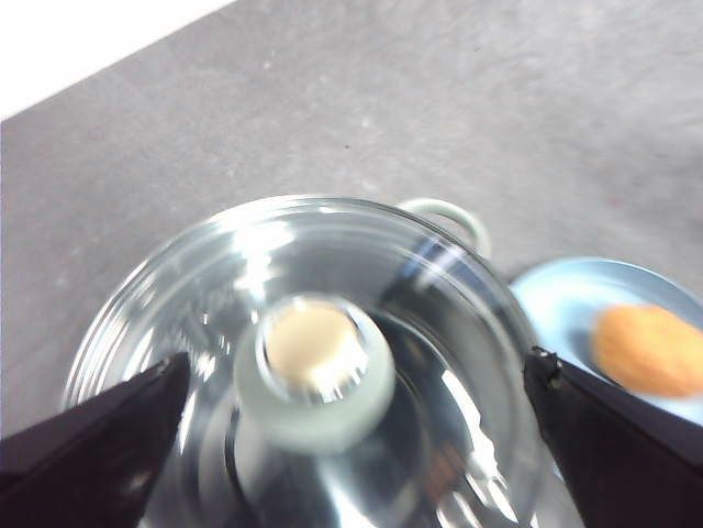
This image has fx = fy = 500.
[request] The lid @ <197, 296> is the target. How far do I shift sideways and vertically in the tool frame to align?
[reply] It's 9.1 cm to the left and 4.4 cm down in the gripper's frame.
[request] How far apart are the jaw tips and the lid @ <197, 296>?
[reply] Estimated at 17.5 cm.
